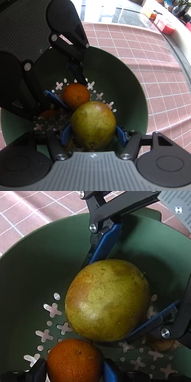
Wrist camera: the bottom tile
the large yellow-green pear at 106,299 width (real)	6.7 centimetres
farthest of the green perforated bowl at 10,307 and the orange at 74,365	the green perforated bowl
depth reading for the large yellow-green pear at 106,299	13.1 centimetres
